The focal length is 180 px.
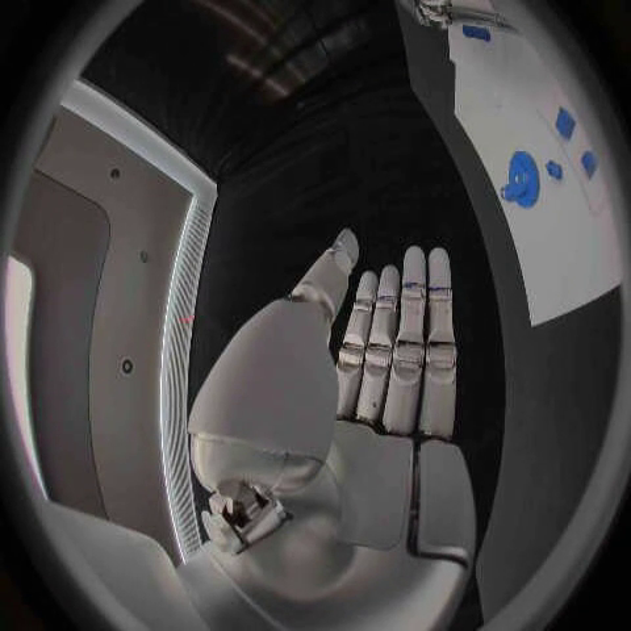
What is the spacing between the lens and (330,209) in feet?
2.728

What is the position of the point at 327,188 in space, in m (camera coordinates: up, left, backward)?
(0.545, -0.058, -0.856)

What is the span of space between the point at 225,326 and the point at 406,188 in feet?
4.014

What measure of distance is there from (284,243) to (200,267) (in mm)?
1028

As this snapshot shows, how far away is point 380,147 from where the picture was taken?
72.6 cm

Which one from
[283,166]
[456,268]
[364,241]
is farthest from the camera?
[283,166]

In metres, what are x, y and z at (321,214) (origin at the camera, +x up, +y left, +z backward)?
(0.416, -0.022, -0.855)

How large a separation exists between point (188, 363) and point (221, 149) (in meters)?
1.599

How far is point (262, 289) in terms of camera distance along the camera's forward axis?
0.992 metres

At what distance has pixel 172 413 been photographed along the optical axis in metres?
1.179

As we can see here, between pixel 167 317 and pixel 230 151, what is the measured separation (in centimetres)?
130.6

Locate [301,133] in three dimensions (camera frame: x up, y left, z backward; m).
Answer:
(1.050, 0.108, -1.025)

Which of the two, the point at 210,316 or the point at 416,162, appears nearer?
the point at 416,162

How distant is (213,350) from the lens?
3.856 ft

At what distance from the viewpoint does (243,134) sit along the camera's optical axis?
116.2cm

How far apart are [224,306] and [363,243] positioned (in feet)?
3.190

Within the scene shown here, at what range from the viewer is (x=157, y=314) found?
1111mm

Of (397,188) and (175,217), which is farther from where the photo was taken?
(175,217)

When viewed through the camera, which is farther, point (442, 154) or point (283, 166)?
point (283, 166)

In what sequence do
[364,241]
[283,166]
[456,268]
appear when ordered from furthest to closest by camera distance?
[283,166] → [364,241] → [456,268]

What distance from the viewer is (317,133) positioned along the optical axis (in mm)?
952

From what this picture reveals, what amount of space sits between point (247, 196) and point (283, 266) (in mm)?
705

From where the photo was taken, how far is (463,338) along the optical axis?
47.3 cm
